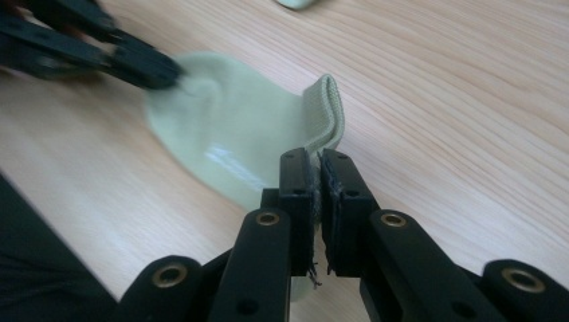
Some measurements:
Locate a ribbed cuff and estimate the distance from the camera (cm).
(328, 113), 13 cm
